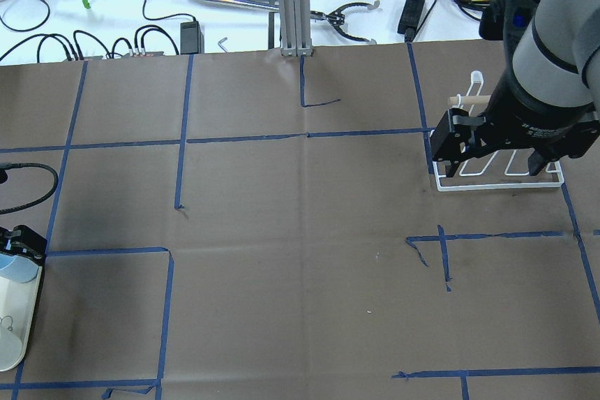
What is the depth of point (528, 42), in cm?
35.4
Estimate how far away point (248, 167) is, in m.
0.957
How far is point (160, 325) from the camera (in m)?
0.833
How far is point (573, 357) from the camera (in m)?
0.776
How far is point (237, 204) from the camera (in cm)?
92.9
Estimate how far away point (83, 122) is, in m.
1.033
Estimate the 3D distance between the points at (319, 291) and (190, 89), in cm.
53.7
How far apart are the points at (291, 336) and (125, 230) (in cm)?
37.4
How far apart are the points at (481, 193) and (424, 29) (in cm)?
51.7
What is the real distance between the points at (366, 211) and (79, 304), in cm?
54.2
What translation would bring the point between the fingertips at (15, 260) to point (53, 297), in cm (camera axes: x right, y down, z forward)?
2.5, 6.8, 7.5
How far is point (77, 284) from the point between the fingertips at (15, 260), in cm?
11.4
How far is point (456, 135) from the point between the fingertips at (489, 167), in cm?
11.7
